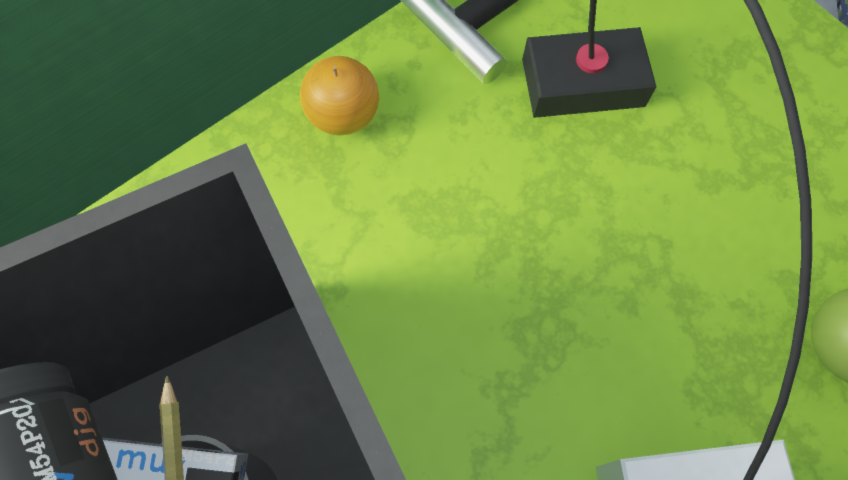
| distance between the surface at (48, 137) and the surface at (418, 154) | 439 mm |
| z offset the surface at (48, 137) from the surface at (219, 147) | 186 mm |
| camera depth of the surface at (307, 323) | 308 mm |
